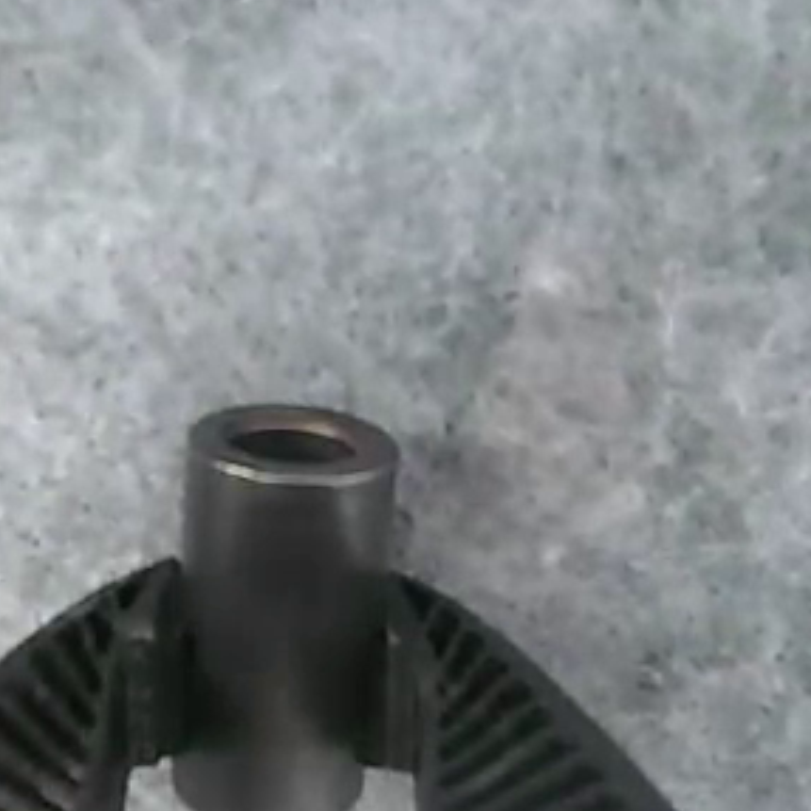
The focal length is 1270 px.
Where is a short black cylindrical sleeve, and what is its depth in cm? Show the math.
Location: (292, 543)
Endpoints: (186, 617), (387, 619)
Span in the image = sqrt((387 - 186)^2 + (619 - 617)^2) = 201 px
Real span ≈ 1.8 cm
Depth = focal length * real span / span in the image = 1270 * 1.8 / 201 = 11.4 cm
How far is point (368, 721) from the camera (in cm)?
12.0
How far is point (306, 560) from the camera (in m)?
0.110
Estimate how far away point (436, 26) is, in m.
0.124
